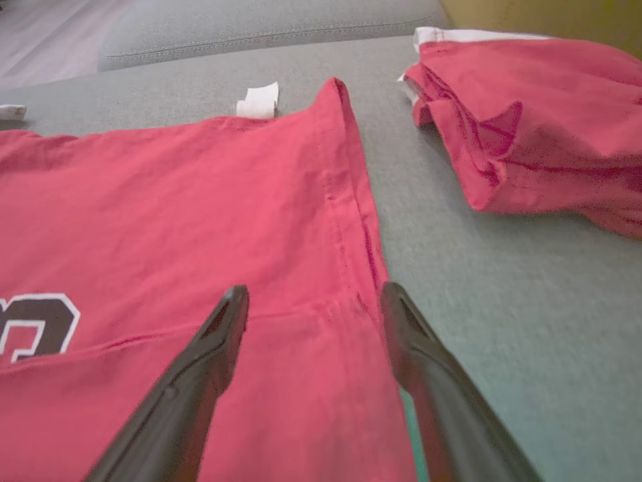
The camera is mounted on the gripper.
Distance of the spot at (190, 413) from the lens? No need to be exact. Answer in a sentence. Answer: Along the camera's viewing axis, the spot at (190, 413) is 64 mm out.
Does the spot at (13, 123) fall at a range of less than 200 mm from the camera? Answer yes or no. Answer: No
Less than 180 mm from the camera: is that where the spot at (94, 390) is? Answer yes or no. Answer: Yes
